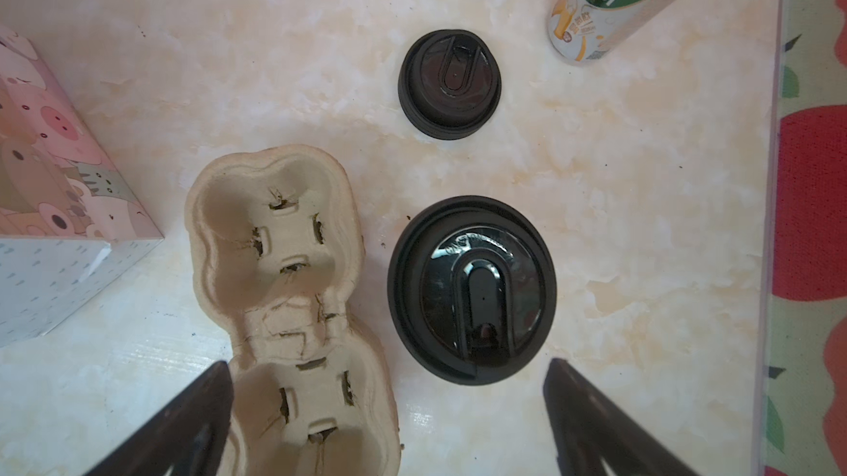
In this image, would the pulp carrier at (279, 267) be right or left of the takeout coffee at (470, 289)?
left
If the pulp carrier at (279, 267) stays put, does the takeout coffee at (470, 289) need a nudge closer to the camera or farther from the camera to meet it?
farther
